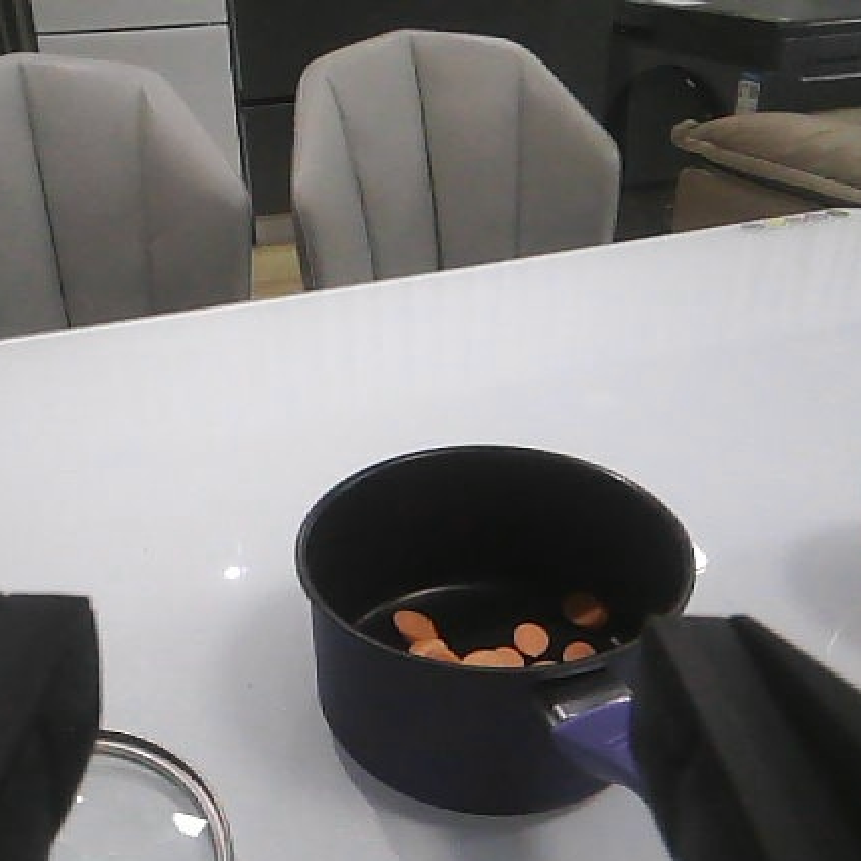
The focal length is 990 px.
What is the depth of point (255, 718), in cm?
46.5
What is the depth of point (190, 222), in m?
1.241
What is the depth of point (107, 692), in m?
0.485
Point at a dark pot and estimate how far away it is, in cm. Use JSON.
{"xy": [476, 539], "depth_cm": 51.9}
